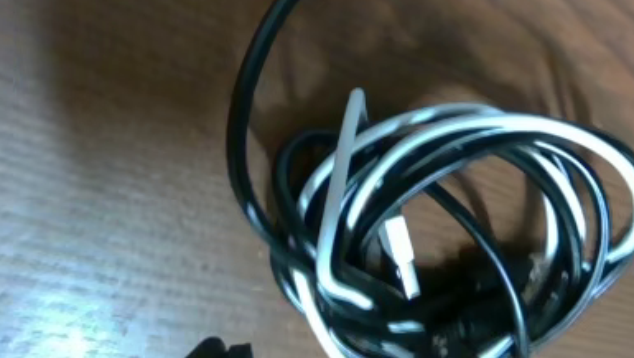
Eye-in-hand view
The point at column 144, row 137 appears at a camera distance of 13.5 centimeters.
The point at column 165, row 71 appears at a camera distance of 13.3 centimeters.
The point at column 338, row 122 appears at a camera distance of 15.3 centimeters.
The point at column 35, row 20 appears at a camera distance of 12.0 centimeters.
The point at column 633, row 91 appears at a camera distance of 19.3 centimeters.
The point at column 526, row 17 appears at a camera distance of 16.8 centimeters.
